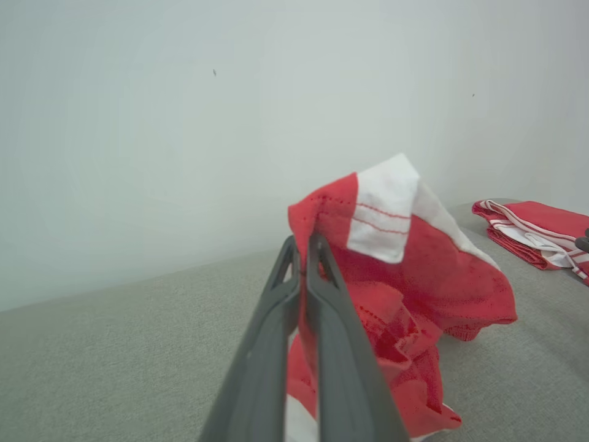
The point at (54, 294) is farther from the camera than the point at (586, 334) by 7.9 inches.
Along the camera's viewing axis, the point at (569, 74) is 30.1 inches out.
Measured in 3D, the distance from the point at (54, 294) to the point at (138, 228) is 6.7 inches.
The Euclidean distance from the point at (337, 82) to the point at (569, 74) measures 28.8 inches.
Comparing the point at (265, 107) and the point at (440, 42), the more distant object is the point at (440, 42).
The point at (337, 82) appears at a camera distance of 20.7 inches.
